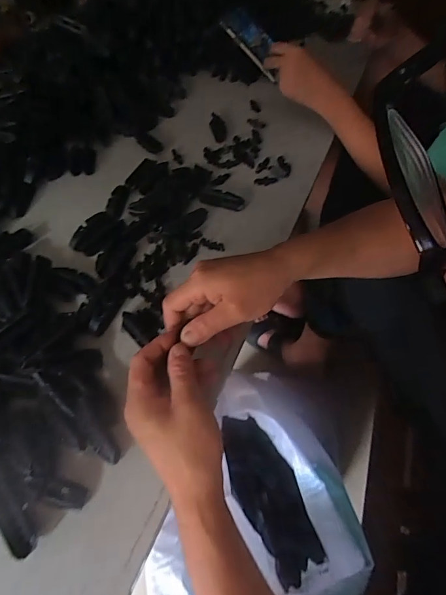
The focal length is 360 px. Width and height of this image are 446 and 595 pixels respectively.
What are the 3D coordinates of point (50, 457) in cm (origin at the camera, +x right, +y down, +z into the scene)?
(-16.7, 15.1, 35.4)

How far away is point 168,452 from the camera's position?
291 mm

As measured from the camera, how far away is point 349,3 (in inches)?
35.05

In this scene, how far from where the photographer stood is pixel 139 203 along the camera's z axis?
1.709ft

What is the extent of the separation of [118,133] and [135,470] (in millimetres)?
542

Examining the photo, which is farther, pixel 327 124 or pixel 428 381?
pixel 428 381

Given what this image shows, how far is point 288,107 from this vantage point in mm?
649

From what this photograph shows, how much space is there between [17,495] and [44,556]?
0.186ft

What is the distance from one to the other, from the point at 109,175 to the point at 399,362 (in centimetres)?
62.5

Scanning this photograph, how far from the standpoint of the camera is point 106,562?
0.33 meters

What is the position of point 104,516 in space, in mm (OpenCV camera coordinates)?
(-110, 199, 349)

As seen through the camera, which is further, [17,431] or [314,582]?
[314,582]

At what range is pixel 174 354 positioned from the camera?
1.123 ft

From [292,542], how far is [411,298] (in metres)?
0.47

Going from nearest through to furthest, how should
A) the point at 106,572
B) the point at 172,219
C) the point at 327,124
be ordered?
the point at 106,572, the point at 172,219, the point at 327,124

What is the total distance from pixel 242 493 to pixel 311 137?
0.63 m

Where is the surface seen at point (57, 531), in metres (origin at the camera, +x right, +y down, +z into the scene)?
(-0.150, 0.209, 0.339)

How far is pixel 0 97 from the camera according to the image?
57.8 centimetres

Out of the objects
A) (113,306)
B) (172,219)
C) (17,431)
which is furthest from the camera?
(172,219)

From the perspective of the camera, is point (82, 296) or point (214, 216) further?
point (214, 216)

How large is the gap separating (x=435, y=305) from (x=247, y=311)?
20.09 inches

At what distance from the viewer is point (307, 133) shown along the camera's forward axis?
604 millimetres

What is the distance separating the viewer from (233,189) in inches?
21.32
